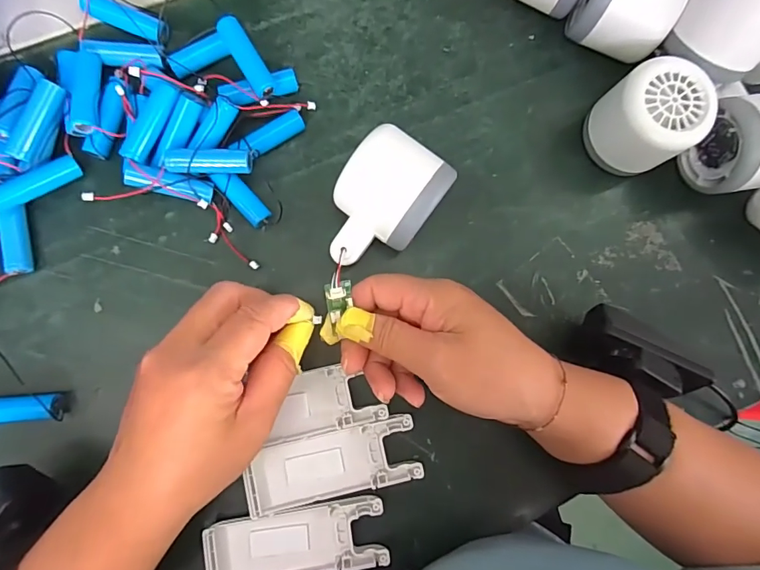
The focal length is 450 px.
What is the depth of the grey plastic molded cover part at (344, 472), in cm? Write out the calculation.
Edges: (247, 503), (420, 463)
Physical span ≈ 11.0 cm
Apparent span = √((420 - 247)² + (503 - 463)²) = 178 px
Depth = focal length · physical span / apparent span = 450 · 11.0 / 178 = 27.8 cm
